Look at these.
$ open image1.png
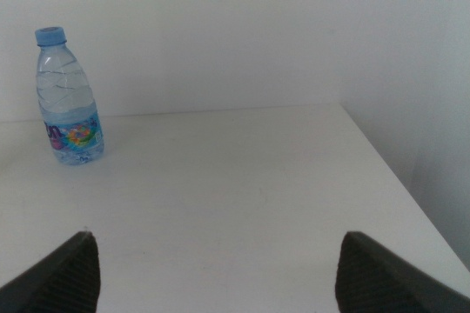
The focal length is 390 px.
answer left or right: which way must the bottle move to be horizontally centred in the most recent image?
right
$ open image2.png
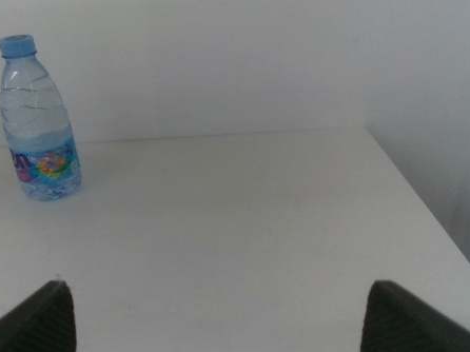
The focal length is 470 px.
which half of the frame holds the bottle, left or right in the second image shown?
left
